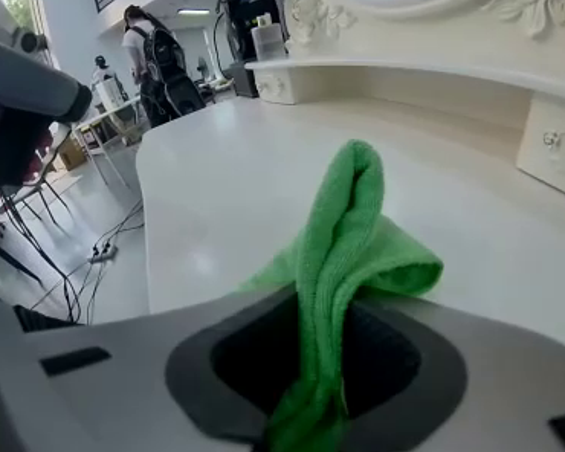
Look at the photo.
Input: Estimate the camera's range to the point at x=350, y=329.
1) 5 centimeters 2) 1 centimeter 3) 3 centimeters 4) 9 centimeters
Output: 4
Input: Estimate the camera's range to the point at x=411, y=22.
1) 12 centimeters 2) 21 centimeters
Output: 2
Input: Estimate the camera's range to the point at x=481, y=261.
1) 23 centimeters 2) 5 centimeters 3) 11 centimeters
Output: 3
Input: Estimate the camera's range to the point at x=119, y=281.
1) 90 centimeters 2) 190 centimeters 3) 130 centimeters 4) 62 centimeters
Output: 3
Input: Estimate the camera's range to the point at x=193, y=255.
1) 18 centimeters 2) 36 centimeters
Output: 1
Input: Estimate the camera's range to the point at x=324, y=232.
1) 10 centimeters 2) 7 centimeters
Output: 1
